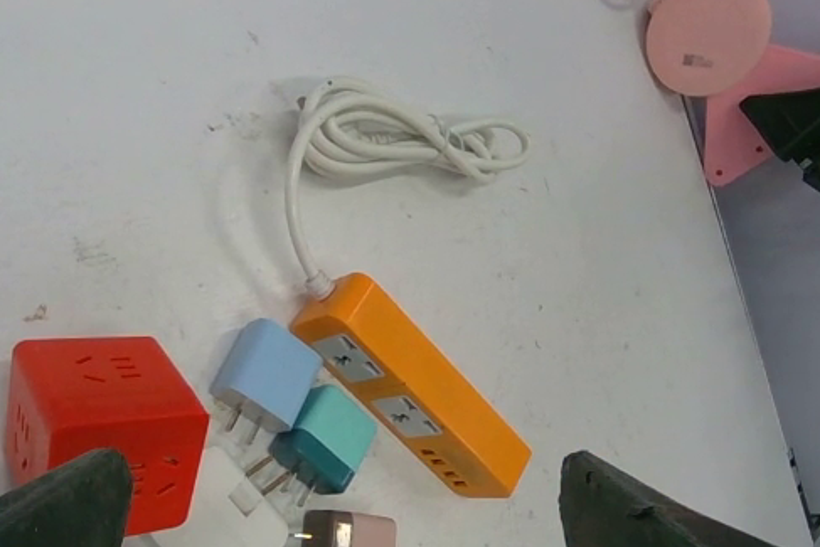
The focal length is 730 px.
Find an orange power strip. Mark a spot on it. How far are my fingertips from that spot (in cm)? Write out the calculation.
Where the fingertips would meet: pixel (341, 464), depth: about 14.9 cm
Orange power strip: pixel (410, 382), depth: about 38.7 cm
Ahead = object depth - fingertip depth = 38.7 - 14.9 = 23.8 cm
Right of the fingertips: about 2.8 cm
Down from the fingertips: about -1.6 cm
Distance = sqrt(ahead^2 + right^2 + down^2) = sqrt(23.8^2 + 2.8^2 + (-1.6)^2) = 24.0 cm
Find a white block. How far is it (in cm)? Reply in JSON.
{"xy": [223, 531], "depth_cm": 34.6}
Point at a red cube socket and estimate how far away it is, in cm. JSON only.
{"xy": [105, 423], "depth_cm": 25.5}
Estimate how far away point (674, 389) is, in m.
0.633
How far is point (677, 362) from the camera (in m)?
0.642
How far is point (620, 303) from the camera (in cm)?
60.2
